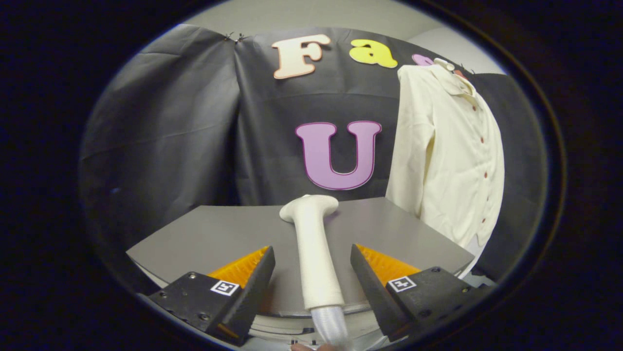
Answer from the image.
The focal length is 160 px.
If I'm looking through this camera, how far away is the spot at pixel column 402, row 104?
[a] 172 millimeters [b] 115 millimeters [c] 258 millimeters [d] 77 millimeters
c
Distance between the spot at pixel column 301, row 243 and the spot at pixel column 257, row 119 please
[a] 577 millimeters [b] 271 millimeters
a
How far off is the spot at pixel column 219, row 259 from whoever took this picture?
[a] 159 millimeters [b] 302 millimeters [c] 83 millimeters
a
Depth of the spot at pixel column 301, row 243 from the viewer?
[a] 585 millimeters [b] 1118 millimeters [c] 160 millimeters [d] 306 millimeters
c
By what amount is the spot at pixel column 207, row 108 deeper than the spot at pixel column 351, row 240?
[a] 465 millimeters [b] 288 millimeters [c] 178 millimeters
c
The spot at pixel column 405, row 173 is it farther from camera than the spot at pixel column 257, row 119?
[a] No [b] Yes
a
